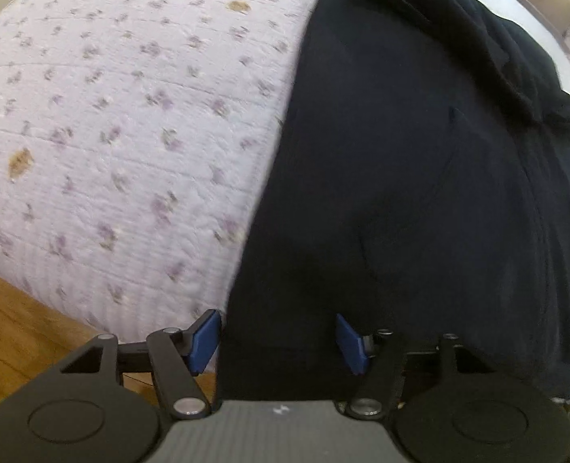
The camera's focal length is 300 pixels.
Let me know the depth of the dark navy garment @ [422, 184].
7 inches

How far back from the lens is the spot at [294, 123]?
7 inches

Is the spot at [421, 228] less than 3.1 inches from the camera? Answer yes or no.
No

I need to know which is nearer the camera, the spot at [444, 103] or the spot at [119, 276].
The spot at [119, 276]

